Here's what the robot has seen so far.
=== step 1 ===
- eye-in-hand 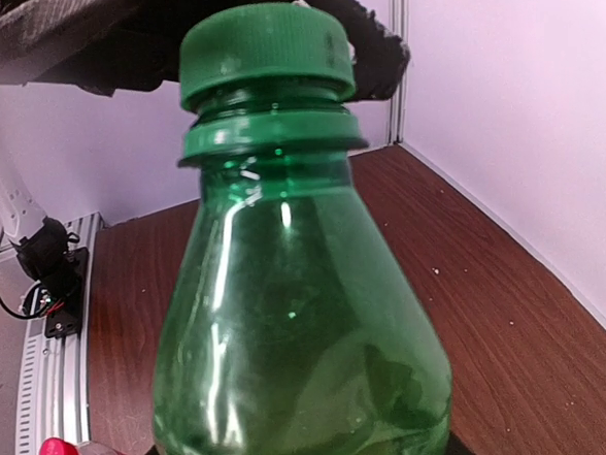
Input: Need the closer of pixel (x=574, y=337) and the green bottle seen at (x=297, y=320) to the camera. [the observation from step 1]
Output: the green bottle seen at (x=297, y=320)
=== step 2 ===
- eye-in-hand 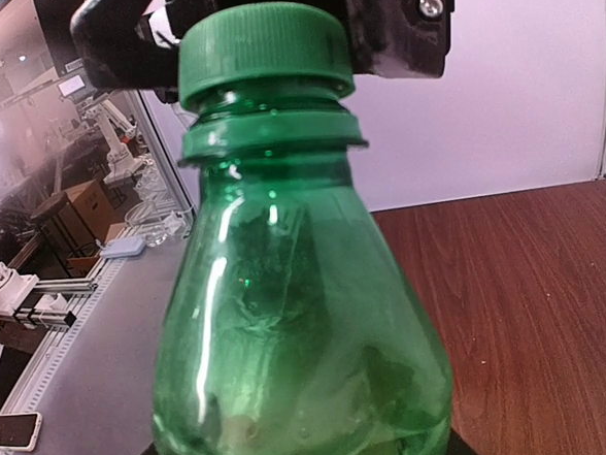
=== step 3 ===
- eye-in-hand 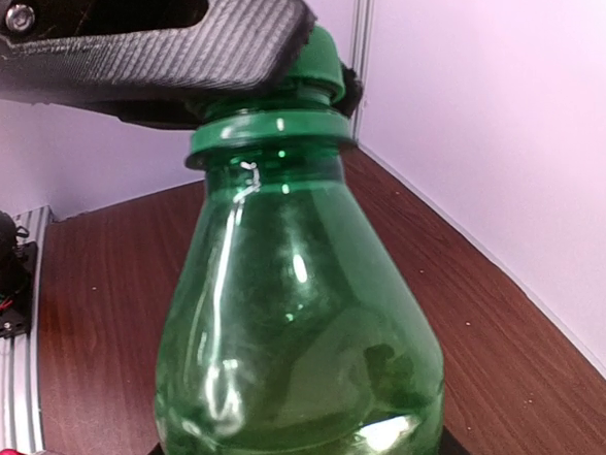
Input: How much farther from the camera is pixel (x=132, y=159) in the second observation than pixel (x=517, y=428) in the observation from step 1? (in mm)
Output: 973 millimetres
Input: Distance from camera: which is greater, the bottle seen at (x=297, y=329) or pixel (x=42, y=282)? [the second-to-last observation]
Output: pixel (x=42, y=282)
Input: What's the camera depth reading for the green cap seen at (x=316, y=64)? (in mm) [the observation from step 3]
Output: 57 millimetres
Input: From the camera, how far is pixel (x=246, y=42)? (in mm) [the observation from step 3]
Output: 45 millimetres
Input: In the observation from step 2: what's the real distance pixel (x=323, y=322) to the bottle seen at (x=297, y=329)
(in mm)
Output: 4 millimetres
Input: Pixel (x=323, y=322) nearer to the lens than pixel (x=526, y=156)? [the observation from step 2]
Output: yes
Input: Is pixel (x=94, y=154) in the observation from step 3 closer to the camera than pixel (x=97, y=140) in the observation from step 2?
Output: yes
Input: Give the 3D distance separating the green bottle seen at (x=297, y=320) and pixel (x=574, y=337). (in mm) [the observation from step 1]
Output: 523 millimetres
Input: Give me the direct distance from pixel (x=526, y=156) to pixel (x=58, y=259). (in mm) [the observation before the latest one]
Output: 2865 millimetres
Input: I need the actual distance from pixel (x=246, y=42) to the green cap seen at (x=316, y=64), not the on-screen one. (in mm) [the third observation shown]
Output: 16 millimetres
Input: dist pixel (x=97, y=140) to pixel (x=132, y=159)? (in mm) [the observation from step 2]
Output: 2288 millimetres
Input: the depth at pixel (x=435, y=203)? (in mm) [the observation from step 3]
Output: 656 millimetres
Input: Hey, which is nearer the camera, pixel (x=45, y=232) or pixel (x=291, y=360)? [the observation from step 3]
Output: pixel (x=291, y=360)
